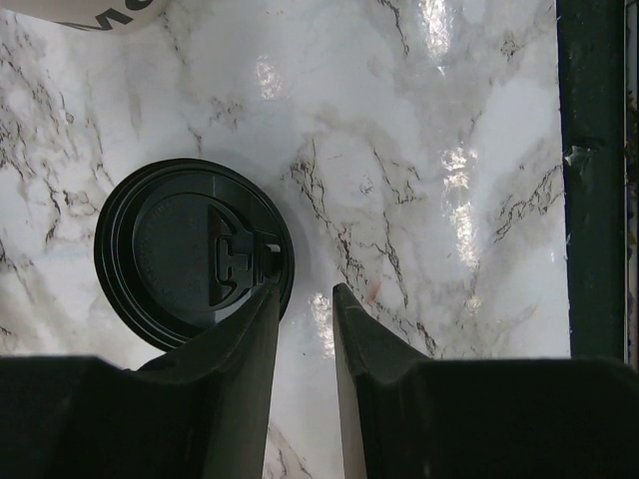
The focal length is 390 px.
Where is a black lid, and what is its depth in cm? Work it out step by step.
Position in the image: (192, 237)
Edge pixels: (98, 276), (282, 218)
Size in pixels = sqrt((282 - 98)**2 + (276 - 218)**2) = 193 px
True size ~ 8.9 cm
Depth = focal length * true size / size in pixels = 390 * 8.9 / 193 = 18.0 cm
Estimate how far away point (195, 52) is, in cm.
16.8
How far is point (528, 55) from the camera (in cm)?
16.0
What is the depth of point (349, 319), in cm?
10.5
